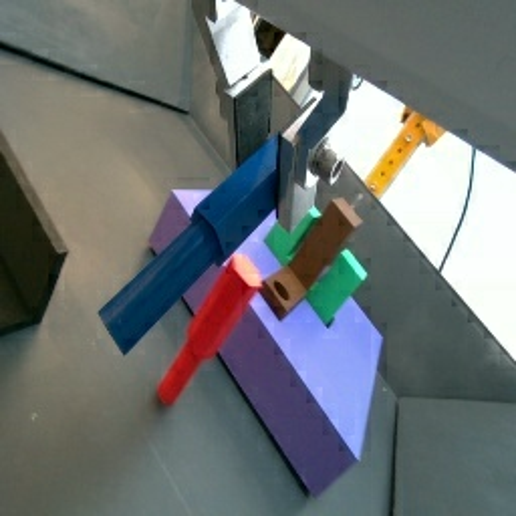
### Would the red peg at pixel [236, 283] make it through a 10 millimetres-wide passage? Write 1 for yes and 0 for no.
0

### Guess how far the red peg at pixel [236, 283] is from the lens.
about 7 inches

